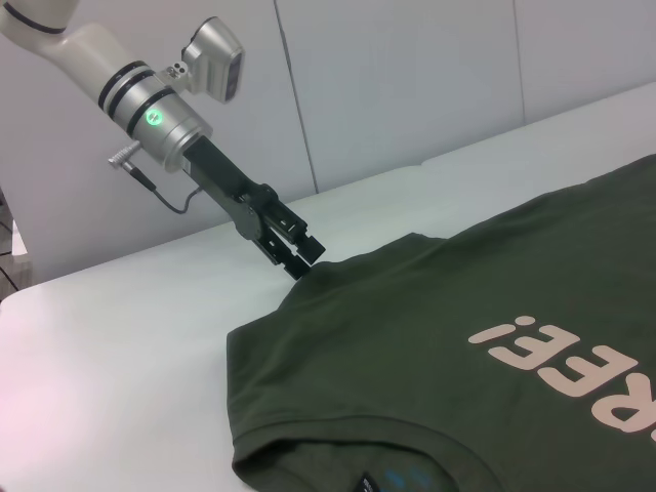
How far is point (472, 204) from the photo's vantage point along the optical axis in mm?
711

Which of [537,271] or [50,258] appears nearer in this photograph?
[537,271]

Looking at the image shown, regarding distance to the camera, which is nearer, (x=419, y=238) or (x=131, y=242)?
(x=419, y=238)

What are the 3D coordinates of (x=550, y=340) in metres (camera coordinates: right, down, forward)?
(0.143, 0.061, 0.412)

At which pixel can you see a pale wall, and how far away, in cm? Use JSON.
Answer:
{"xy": [409, 92], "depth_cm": 94.9}

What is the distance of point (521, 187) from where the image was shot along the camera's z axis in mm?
733

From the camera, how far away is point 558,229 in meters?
0.58

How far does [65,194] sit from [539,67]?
0.75 metres

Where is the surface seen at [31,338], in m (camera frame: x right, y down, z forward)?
(-0.294, 0.088, 0.609)

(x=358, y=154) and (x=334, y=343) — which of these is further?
(x=358, y=154)

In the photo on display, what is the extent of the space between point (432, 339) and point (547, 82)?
2.432 feet

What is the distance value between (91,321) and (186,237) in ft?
0.76

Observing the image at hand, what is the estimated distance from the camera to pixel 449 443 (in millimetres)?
337

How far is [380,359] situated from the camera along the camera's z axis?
433mm

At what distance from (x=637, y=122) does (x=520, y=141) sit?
0.16 metres

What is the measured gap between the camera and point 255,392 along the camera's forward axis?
0.42 m

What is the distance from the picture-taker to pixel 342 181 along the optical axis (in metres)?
0.95

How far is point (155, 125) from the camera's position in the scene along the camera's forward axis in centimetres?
52.7
